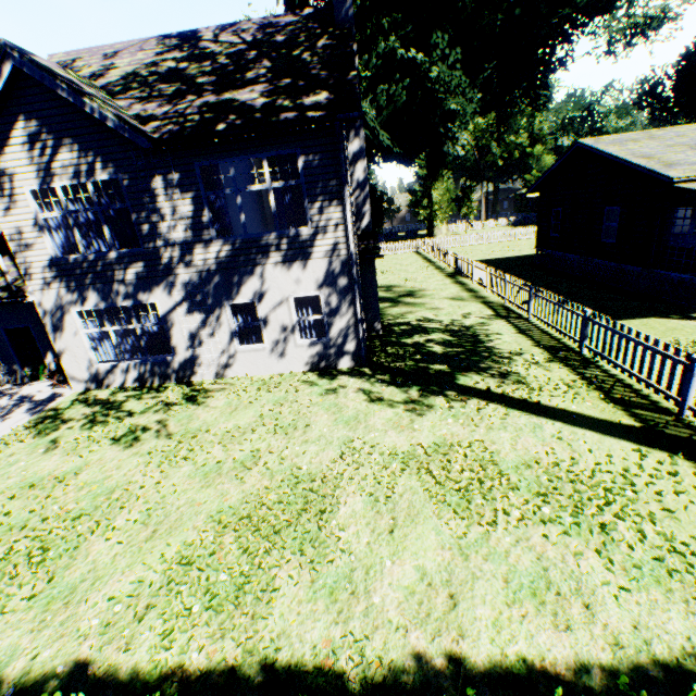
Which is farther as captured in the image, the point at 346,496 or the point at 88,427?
the point at 88,427

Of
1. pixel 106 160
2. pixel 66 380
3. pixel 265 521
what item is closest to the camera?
pixel 265 521

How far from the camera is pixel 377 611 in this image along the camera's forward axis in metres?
4.27

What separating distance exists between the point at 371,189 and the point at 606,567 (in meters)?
53.4

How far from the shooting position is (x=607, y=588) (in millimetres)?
4211

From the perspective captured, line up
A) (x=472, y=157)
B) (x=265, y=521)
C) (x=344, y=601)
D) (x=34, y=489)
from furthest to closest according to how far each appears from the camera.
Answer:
(x=472, y=157), (x=34, y=489), (x=265, y=521), (x=344, y=601)

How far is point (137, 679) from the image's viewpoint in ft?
12.8

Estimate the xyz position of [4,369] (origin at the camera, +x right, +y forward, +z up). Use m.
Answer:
(-12.93, 13.12, -0.80)

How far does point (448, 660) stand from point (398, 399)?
5.65m

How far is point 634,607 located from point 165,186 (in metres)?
12.5

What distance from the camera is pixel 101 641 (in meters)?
4.32

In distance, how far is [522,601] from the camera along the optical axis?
4.19 meters

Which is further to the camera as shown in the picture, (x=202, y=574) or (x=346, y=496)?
(x=346, y=496)

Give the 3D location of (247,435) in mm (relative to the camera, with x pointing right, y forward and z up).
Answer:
(-2385, 8250, -2075)

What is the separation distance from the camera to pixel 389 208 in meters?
78.2

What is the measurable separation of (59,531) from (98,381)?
23.2ft

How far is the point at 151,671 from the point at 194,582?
3.27ft

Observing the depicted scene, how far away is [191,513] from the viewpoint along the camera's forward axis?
20.1 feet

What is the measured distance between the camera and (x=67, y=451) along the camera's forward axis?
8.50 metres

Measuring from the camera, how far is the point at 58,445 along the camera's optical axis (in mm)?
8836

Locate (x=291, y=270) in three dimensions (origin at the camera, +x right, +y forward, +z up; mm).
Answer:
(-1651, 10258, 2292)

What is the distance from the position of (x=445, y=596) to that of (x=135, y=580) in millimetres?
4326

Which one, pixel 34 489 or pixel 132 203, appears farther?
pixel 132 203
